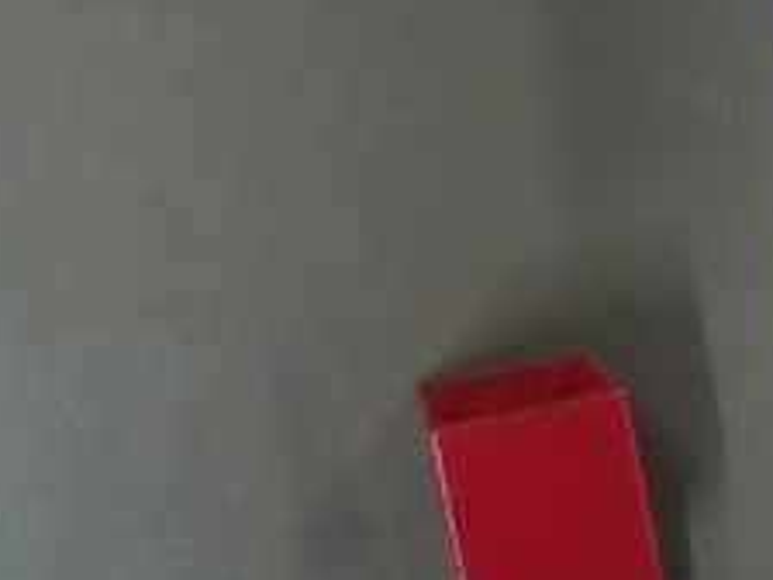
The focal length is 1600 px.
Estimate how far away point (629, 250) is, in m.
0.27
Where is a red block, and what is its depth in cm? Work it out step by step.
Location: (536, 464)
Edges: (456, 575), (652, 534)
Apparent size = √((652 - 456)² + (575 - 534)²) = 200 px
Actual size ≈ 3.1 cm
Distance = focal length · actual size / apparent size = 1600 · 3.1 / 200 = 24.8 cm
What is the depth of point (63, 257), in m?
0.27
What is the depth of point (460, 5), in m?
0.27
